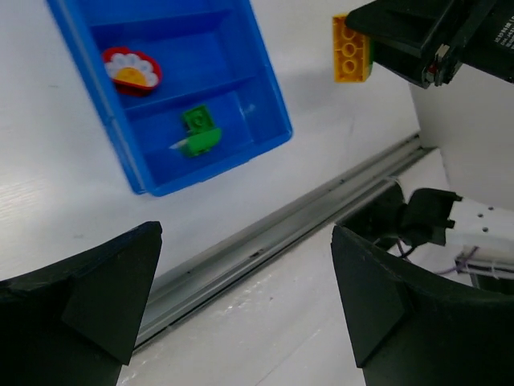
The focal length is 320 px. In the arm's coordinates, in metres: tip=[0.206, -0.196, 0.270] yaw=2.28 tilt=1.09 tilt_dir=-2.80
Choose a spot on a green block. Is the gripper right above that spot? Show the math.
Green block: at (198, 120)
Going straight down, the gripper lands at: (126, 227)
Gap right in the picture ≈ 0.077 m
Gap up in the picture ≈ 0.134 m
Picture right, in the arm's axes = (cos(yaw), sin(yaw)) = (cos(2.28), sin(2.28)) = (-0.651, 0.759)
Picture up, in the arm's axes = (-sin(yaw), cos(yaw)) = (-0.759, -0.651)
Move = gap right × picture right + gap up × picture up = 0.077 × (-0.651, 0.759) + 0.134 × (-0.759, -0.651) = (-0.152, -0.029) m
Goal = tip + move = (0.206, -0.196) + (-0.152, -0.029) = (0.054, -0.225) m
Length of the move = √((-0.152)² + (-0.029)²) = 0.155 m
Lined up (within 0.02 m)? 0.155 ≥ 0.02, so no
